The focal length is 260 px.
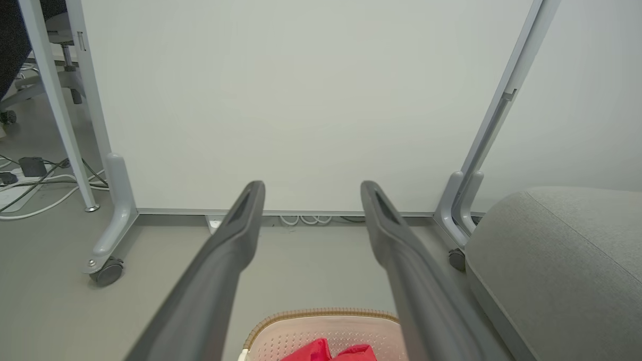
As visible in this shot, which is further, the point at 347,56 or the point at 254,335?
the point at 347,56

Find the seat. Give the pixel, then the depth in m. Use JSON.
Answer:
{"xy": [567, 268], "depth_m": 0.424}

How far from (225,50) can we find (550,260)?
2.444 feet

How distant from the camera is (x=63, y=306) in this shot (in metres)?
0.531

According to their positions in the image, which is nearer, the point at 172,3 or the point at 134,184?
the point at 172,3

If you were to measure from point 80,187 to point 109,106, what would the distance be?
0.358 m

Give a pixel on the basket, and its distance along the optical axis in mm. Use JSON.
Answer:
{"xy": [301, 335], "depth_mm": 463}

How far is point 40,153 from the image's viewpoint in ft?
3.151

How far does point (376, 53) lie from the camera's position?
58.5 centimetres

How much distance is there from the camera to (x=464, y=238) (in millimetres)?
793

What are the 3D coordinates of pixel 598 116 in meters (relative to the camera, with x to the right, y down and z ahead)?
(0.877, -0.202, 0.773)

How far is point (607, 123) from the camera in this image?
79.4 centimetres

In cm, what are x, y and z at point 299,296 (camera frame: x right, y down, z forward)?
(-5.3, 28.2, 64.1)

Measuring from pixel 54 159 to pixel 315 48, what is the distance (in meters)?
1.094

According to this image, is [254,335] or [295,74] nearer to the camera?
[254,335]

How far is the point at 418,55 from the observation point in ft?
1.973

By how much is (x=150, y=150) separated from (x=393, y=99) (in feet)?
2.021

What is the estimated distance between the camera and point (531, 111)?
733 mm

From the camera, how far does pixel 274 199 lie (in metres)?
0.761
